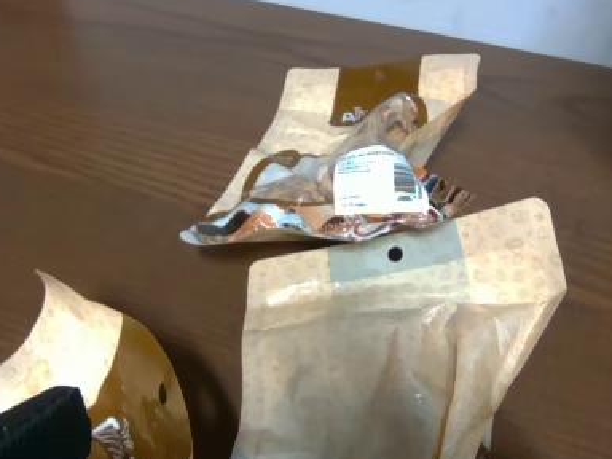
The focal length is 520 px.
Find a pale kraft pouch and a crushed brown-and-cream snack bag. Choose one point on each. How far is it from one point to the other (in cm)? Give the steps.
Pale kraft pouch: pixel (388, 343), depth: about 20.8 cm
Crushed brown-and-cream snack bag: pixel (91, 351), depth: about 20.6 cm
Gap across the image: about 11.9 cm
Depth gap = 20.8 - 20.6 = 0.2 cm
Total distance = sqrt(gap across the image^2 + depth gap^2) = sqrt(11.9^2 + 0.2^2) = 11.9 cm
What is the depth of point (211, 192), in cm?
33.7
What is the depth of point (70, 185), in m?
0.333
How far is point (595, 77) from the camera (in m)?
0.506
